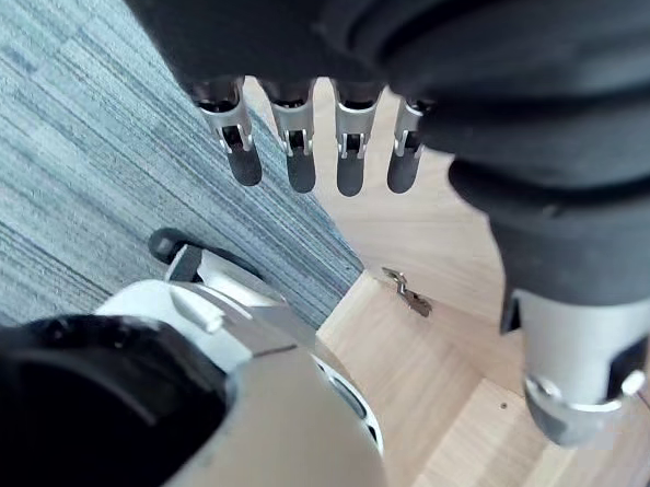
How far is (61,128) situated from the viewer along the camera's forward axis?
0.50 metres

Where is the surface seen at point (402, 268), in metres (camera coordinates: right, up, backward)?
(0.110, -0.036, -0.461)

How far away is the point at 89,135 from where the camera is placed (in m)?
0.51

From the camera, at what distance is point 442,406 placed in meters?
0.67

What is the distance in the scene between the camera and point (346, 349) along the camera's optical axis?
591mm

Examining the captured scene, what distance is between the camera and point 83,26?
49.4 cm

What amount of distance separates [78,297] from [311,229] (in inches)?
14.89

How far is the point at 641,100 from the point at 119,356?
0.10 meters

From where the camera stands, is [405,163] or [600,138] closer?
[600,138]

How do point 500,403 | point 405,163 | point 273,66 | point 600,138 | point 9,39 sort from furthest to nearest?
point 500,403 → point 9,39 → point 405,163 → point 273,66 → point 600,138

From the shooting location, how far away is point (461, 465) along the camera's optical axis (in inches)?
24.28

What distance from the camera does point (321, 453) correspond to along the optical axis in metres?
0.09

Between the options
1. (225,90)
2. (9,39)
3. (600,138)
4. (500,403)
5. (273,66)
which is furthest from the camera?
(500,403)

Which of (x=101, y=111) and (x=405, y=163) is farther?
(x=101, y=111)

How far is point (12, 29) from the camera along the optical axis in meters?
0.47

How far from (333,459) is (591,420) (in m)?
0.06

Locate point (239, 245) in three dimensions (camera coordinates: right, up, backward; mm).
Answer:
(-149, -5, -588)

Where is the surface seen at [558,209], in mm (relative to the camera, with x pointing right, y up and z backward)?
(28, 4, -39)

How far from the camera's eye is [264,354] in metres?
0.09

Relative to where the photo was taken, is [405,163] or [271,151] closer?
[405,163]

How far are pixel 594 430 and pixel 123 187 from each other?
23.69 inches

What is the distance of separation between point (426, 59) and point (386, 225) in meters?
0.36

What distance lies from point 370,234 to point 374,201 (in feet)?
0.30
